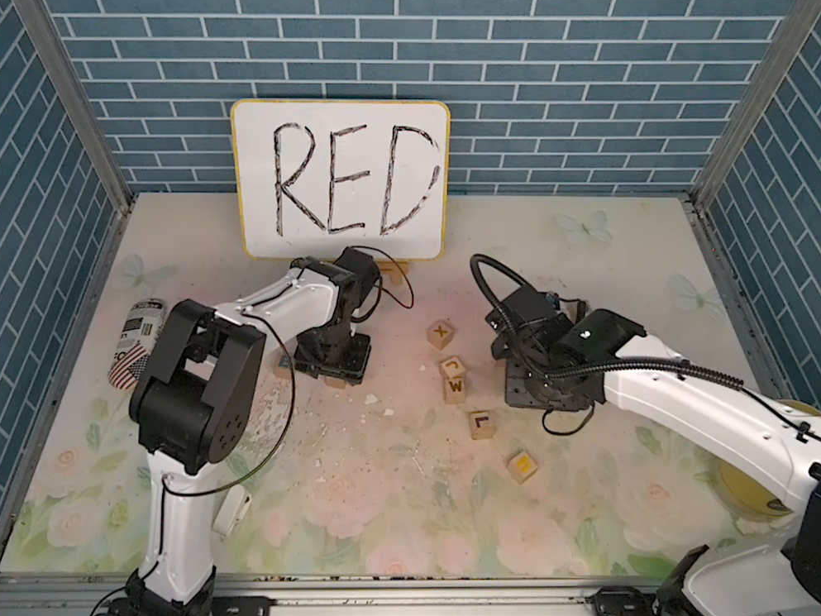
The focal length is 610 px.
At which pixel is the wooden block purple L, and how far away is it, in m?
(482, 424), 0.902 m
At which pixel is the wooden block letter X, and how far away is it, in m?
(439, 334), 0.998 m
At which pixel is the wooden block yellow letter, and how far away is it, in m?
(522, 465), 0.860 m
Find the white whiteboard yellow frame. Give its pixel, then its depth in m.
(318, 180), 1.011 m
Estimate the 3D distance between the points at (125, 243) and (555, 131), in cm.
84.6
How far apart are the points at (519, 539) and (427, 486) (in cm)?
14.2
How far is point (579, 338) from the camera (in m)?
0.595
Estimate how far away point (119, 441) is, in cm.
91.0
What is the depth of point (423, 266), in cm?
109.3
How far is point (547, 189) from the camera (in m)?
1.279
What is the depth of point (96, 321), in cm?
105.6
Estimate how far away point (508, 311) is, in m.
0.666
